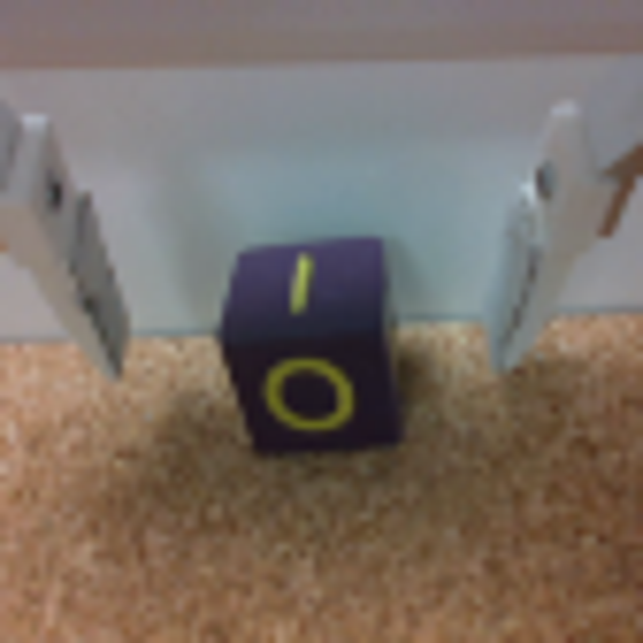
- Does the photo show a purple block?
- yes
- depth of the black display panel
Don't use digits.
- not in view
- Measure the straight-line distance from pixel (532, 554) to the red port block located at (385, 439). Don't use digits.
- red port block not visible
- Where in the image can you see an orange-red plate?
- no orange-red plate in view
- Tell me the distance from the viewpoint to pixel (440, 378). Don't use digits.
- twenty centimetres
- Estimate the camera's range to pixel (547, 302). Don't use digits.
- seventeen centimetres
